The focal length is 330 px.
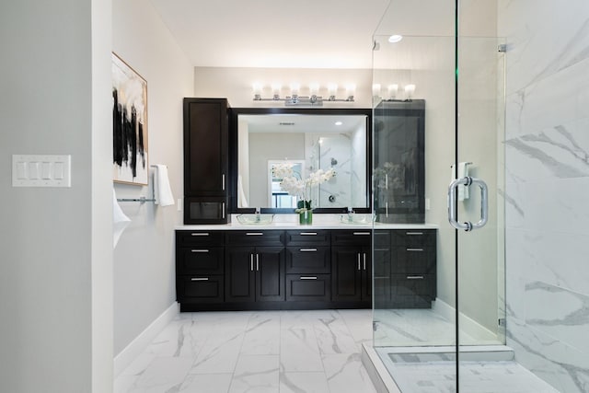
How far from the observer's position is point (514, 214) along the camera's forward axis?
79.0 inches

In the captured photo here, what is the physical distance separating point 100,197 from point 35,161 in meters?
0.26

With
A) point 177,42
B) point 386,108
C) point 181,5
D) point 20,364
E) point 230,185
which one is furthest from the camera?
point 230,185

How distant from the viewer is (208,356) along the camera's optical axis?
2.37m

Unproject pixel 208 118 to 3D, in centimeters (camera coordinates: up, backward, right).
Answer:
(85, -360, -94)

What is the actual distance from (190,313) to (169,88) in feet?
7.28

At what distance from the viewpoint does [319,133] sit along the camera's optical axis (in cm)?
391

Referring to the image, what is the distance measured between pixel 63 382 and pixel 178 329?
173cm

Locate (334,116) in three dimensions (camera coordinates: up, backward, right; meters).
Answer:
(0.95, -3.93, 0.48)

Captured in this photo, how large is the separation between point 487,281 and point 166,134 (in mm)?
2805

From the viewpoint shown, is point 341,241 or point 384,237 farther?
point 341,241

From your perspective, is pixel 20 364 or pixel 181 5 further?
pixel 181 5

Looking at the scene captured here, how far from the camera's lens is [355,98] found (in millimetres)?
3969

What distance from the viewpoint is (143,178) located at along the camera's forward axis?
2492mm

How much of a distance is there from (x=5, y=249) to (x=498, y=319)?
2.54m

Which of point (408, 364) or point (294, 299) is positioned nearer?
point (408, 364)

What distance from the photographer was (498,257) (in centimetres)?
202

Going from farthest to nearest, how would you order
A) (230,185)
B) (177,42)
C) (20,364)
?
(230,185)
(177,42)
(20,364)

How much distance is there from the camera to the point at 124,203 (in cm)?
224

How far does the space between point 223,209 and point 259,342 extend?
1522 millimetres

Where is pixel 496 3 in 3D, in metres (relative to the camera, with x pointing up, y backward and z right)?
(1.20, -2.04, 1.25)

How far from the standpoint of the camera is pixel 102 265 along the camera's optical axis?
4.34 feet

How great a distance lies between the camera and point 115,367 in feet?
6.86
